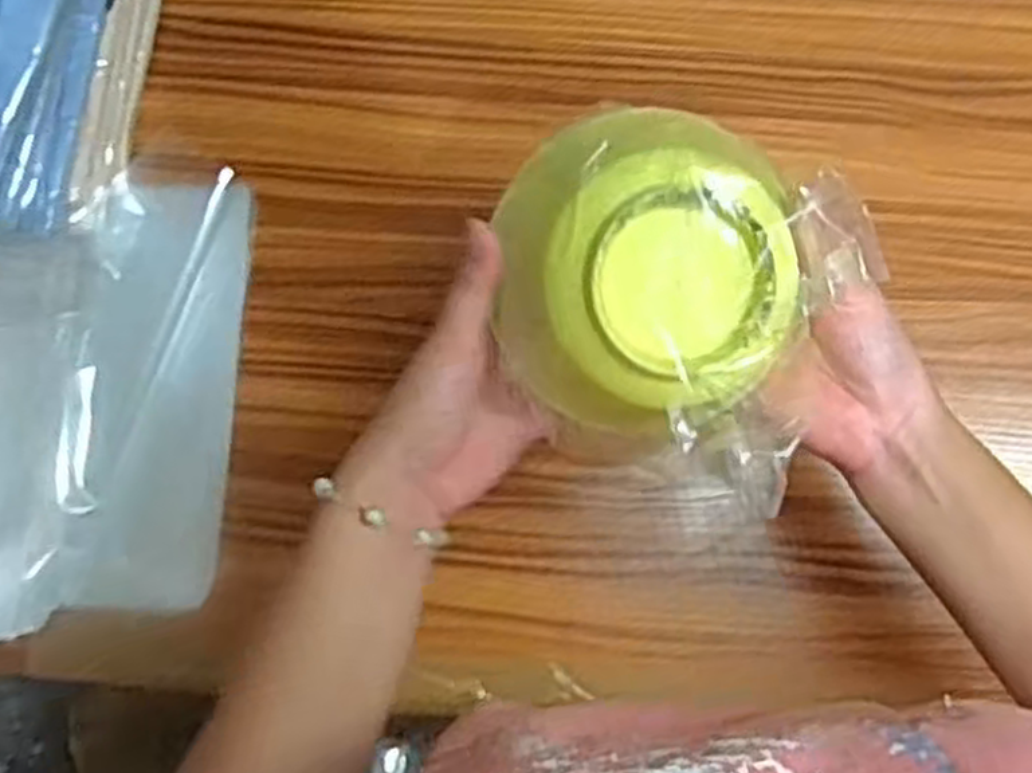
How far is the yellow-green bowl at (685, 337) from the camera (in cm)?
39.3
